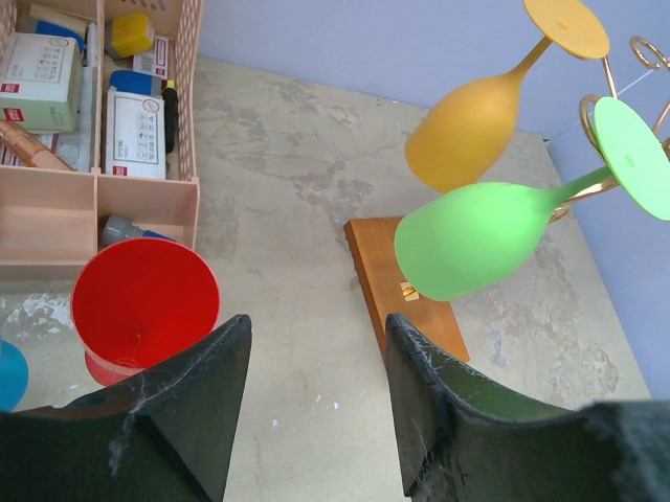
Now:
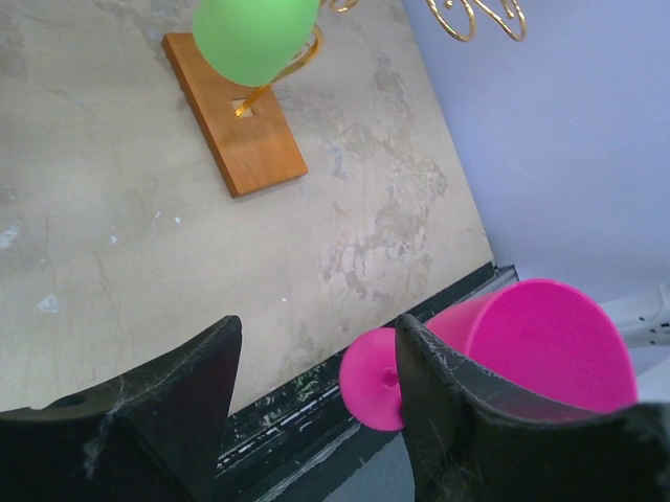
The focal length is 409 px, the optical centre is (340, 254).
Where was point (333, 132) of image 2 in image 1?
[493, 313]
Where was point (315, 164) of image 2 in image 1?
[475, 350]
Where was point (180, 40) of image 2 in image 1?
[361, 225]
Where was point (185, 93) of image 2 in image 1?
[358, 273]
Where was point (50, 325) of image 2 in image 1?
out of view
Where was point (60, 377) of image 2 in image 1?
out of view
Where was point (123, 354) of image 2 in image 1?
out of view
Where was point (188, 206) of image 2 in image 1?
[348, 391]
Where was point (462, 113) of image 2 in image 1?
[632, 294]
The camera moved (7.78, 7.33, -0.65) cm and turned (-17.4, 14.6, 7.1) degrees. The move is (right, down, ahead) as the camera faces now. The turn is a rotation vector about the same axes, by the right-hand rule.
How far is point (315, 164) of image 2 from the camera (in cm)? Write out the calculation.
Same point in image 1: (475, 350)
Lens distortion: small
Corrected for the turn = (475, 350) rotated by (17.4, -14.6, -7.1) degrees = (367, 212)
Parallax in x = 367 - 315 = 52 px
Pixels from centre = 367 - 340 = 27 px
Depth = (focal length * move right - pixels from centre * move ahead) / parallax = (409 * 7.78 - 27 * (-0.65)) / 52 = (3182.02 - (-17.55)) / 52 = 3199.57 / 52 = 61.5 cm
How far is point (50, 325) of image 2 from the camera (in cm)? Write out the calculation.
Same point in image 1: out of view, so can't triangulate
Depth: about 37.3 cm
